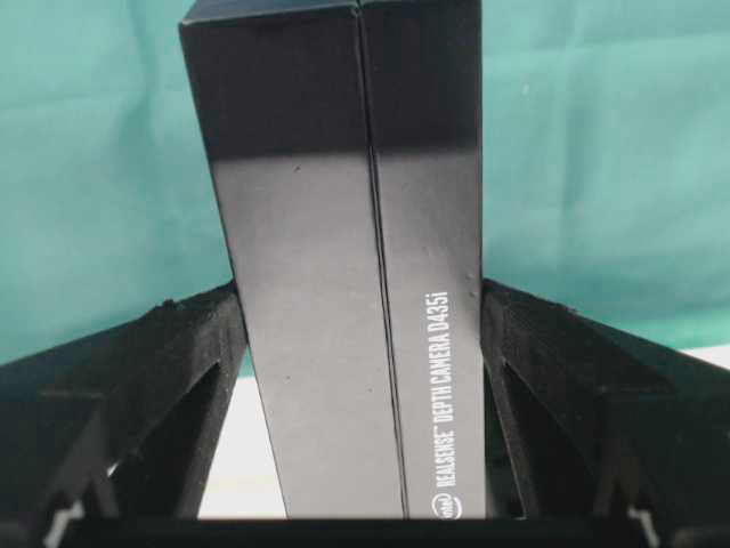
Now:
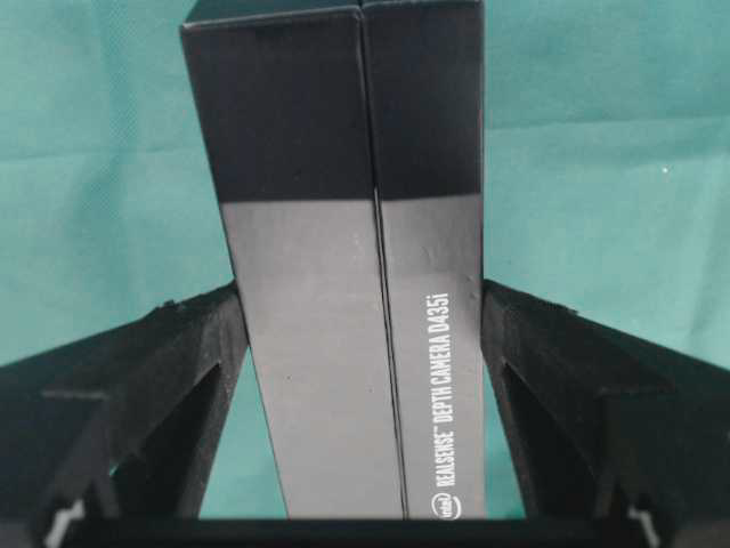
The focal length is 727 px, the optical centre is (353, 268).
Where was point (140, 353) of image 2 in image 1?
on the gripper
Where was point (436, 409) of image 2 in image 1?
moved
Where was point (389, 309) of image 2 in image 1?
moved
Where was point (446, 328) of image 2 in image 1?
moved
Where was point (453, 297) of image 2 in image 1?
moved
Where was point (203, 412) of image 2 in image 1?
on the gripper
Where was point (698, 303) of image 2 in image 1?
[568, 204]
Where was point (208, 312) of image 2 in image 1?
on the gripper
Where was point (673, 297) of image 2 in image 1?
[548, 200]
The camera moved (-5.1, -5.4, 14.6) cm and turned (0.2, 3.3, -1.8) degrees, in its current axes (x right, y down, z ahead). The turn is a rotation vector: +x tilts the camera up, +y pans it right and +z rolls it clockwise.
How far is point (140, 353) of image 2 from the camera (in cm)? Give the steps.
Same point in image 1: it moves with the camera, so can't triangulate
Estimated depth: about 11.2 cm
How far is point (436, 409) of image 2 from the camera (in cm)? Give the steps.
Same point in image 1: it moved, so can't triangulate
Estimated depth: about 16.6 cm
